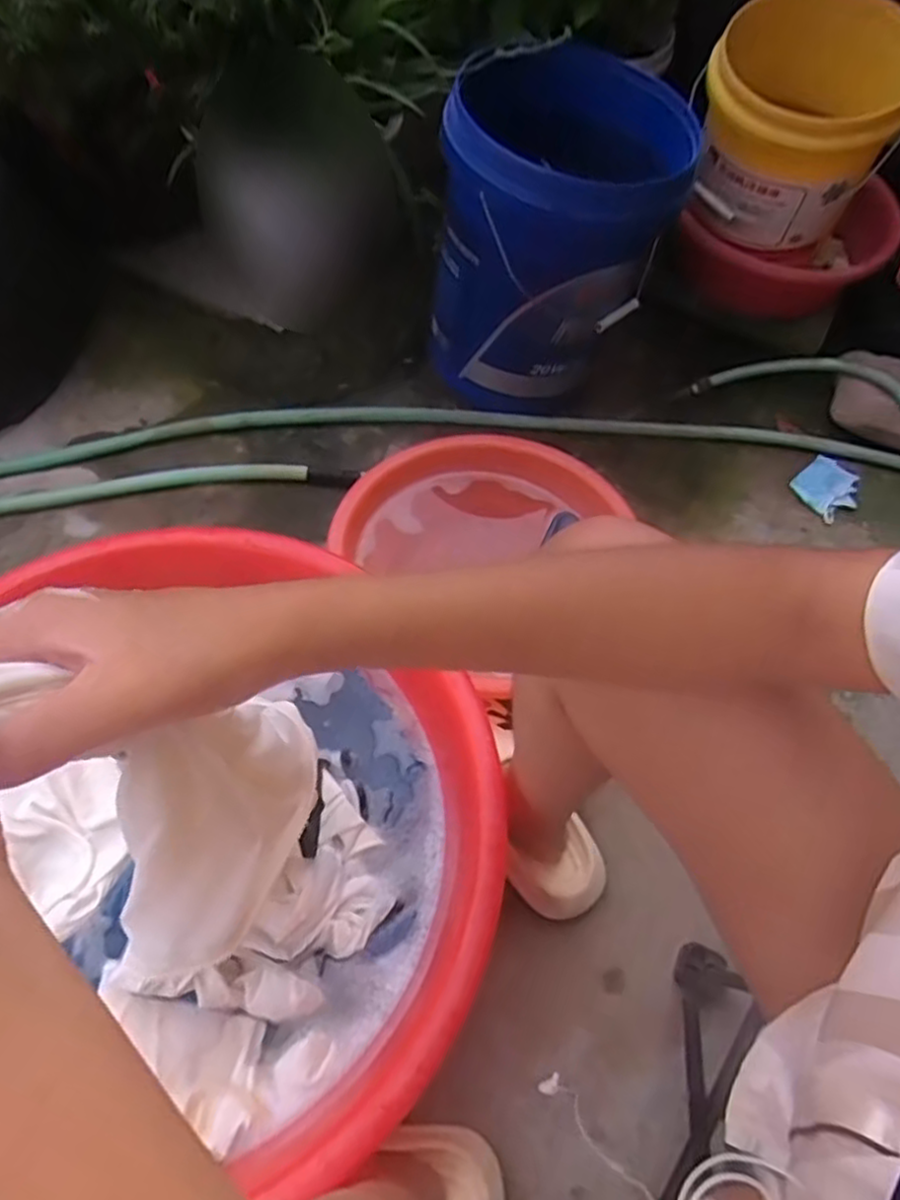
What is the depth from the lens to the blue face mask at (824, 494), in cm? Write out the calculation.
Opposite edges: (808, 464), (855, 510)
Physical size parallel to the image plane ≈ 9.4 cm
Size in the image = √((855 − 808)² + (510 − 464)²) = 66 px
Focal length ≈ 700 px
Depth = focal length × physical size ÷ size in the image = 700 × 9.4 ÷ 66 = 99.7 cm
